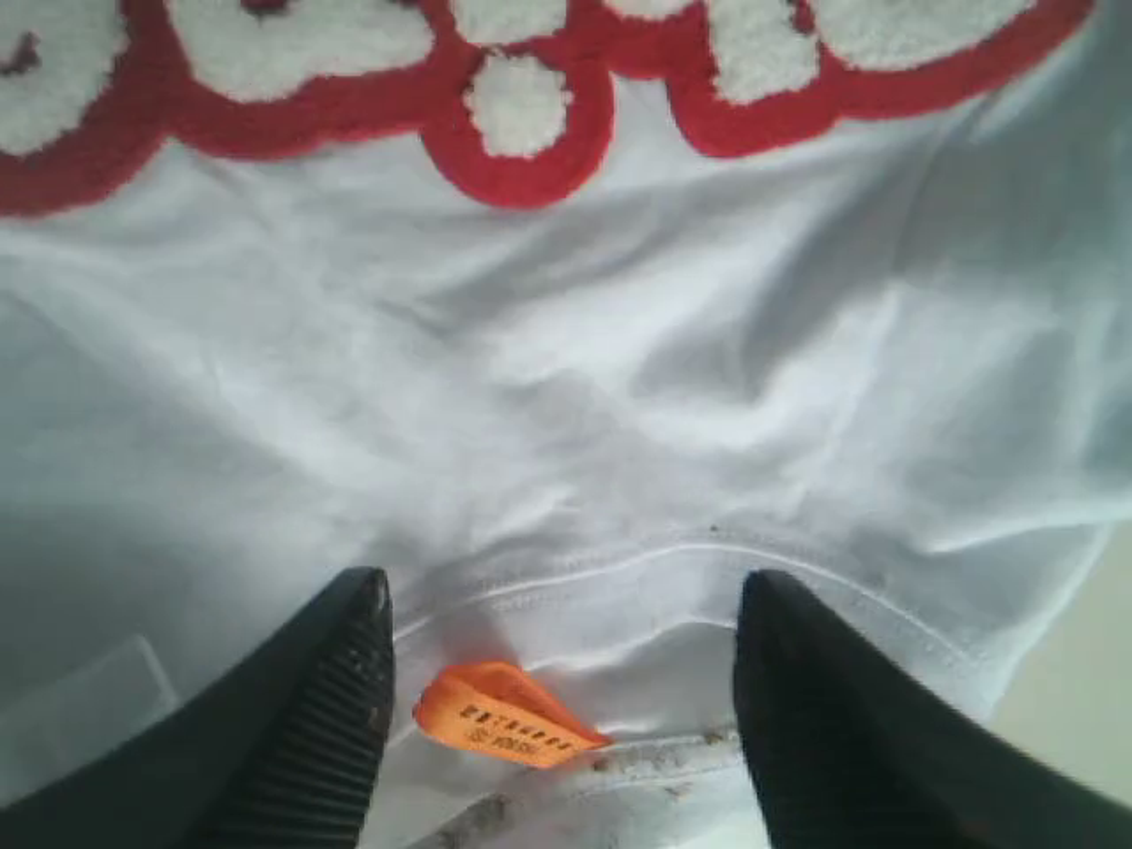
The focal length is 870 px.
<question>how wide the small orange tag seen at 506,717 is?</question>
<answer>~1.9 centimetres</answer>
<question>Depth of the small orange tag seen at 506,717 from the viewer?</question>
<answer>~17.1 centimetres</answer>
